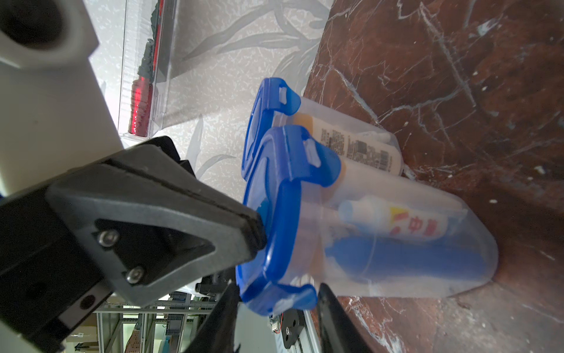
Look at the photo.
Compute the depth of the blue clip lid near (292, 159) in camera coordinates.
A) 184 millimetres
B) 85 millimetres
B) 85 millimetres
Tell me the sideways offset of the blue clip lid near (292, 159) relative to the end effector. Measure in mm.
7 millimetres right
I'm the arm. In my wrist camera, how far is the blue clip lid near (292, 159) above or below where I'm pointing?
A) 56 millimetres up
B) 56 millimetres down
A) 56 millimetres up
